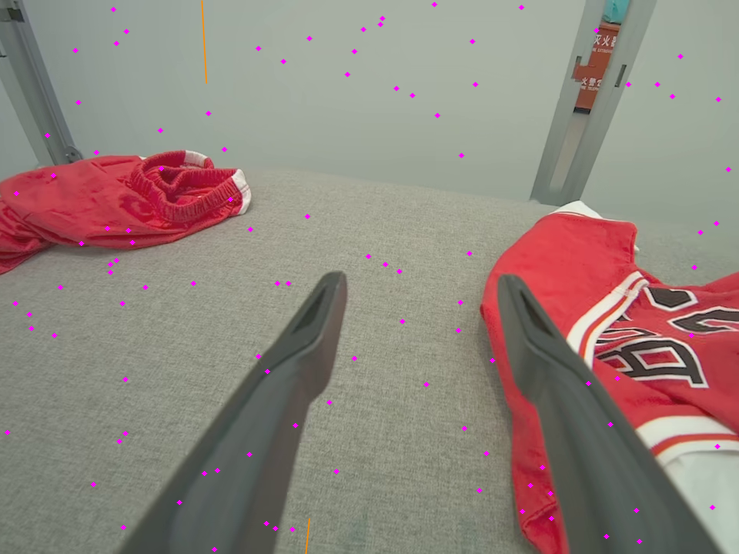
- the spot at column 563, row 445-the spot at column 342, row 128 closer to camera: spot at column 563, row 445
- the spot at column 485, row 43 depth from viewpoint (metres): 0.579
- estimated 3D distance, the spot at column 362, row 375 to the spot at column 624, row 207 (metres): 0.712
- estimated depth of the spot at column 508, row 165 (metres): 0.691
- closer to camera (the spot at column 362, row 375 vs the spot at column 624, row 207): spot at column 362, row 375
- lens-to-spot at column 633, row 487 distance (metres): 0.051
